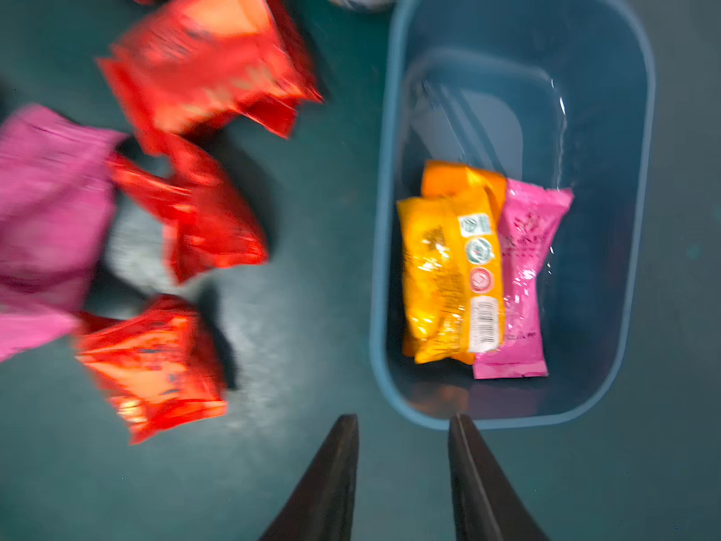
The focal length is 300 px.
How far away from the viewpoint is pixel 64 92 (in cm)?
20.6

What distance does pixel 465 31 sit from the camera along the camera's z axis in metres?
0.196

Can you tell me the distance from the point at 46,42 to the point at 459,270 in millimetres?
283

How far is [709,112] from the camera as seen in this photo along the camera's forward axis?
0.253 metres

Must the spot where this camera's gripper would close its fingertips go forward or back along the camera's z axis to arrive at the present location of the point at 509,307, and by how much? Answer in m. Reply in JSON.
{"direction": "forward", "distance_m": 0.100}

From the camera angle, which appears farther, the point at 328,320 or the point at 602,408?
the point at 602,408

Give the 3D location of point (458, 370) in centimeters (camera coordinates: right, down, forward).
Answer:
(7.3, 6.8, 21.6)

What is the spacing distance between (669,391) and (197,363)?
1.372ft

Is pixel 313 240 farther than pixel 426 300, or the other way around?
pixel 313 240

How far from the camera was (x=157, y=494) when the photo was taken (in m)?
0.233

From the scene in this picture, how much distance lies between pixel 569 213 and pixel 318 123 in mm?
202

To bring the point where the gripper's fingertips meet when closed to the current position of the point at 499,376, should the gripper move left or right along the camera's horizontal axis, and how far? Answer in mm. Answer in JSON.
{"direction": "right", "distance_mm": 91}

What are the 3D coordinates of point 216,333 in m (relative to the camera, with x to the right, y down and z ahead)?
(-0.101, 0.042, 0.227)

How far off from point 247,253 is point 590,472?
1.170ft

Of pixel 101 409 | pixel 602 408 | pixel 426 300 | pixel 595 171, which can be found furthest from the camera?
pixel 602 408

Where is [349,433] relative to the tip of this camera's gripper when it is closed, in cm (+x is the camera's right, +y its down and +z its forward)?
(-1.3, -0.4, -0.2)

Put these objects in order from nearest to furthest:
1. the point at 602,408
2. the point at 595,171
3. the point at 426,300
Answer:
the point at 426,300 → the point at 595,171 → the point at 602,408

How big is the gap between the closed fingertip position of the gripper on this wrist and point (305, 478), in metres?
0.029

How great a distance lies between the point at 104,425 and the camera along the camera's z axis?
0.225 m

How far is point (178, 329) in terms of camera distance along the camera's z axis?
189mm

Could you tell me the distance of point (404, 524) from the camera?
0.257 metres

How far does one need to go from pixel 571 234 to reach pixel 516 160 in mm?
69

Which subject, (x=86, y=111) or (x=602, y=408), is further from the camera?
(x=602, y=408)

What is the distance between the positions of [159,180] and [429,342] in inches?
6.89

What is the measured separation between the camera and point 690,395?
278 millimetres

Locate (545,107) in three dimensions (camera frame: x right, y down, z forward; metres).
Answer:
(0.148, -0.121, 0.227)

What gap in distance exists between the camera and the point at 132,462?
0.752ft
